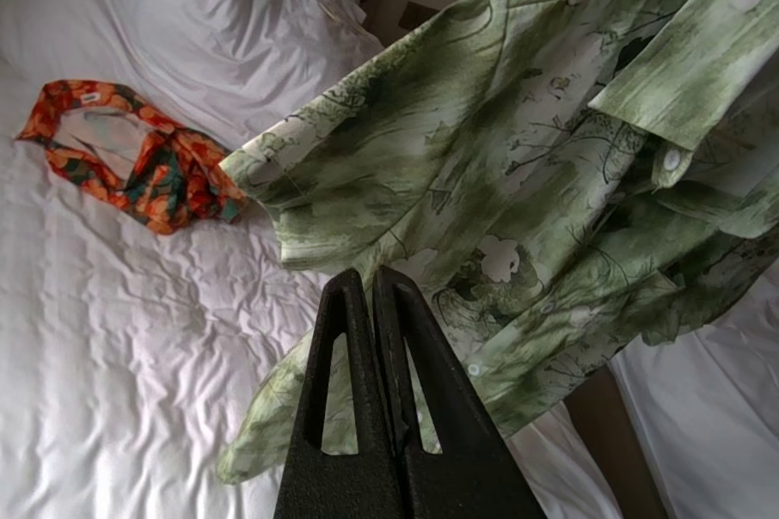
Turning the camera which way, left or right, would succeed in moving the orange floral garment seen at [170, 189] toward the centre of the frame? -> Left.
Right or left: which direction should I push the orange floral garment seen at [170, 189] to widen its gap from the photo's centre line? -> Left.
